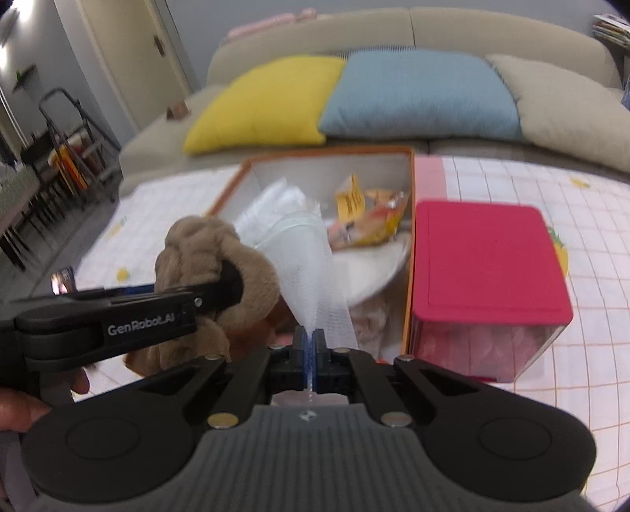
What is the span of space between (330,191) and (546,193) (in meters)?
0.35

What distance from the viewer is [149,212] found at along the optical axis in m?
0.60

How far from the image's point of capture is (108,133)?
187.1 centimetres

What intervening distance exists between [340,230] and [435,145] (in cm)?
39.1

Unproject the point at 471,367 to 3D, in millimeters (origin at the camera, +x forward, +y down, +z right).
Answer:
(215, 88, 139)

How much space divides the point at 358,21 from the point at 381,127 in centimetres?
80.0

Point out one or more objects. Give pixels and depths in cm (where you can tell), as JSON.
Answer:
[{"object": "white foam mesh sleeve", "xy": [311, 272]}, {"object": "box", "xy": [412, 205]}, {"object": "red lid", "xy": [484, 256], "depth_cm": 18.1}]

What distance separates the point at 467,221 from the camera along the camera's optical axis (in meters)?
0.20

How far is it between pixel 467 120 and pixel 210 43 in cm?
148.4

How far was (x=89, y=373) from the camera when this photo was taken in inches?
13.19

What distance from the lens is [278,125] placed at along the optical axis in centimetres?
57.6

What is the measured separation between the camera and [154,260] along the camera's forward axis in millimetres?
471

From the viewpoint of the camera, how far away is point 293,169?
1.185ft

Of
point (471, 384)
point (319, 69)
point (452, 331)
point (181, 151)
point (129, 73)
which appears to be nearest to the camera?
point (471, 384)

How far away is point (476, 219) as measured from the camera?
0.20m

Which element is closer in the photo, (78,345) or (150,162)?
(78,345)

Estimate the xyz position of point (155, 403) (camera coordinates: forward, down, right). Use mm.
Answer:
(57, 33, -36)

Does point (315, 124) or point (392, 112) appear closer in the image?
point (392, 112)
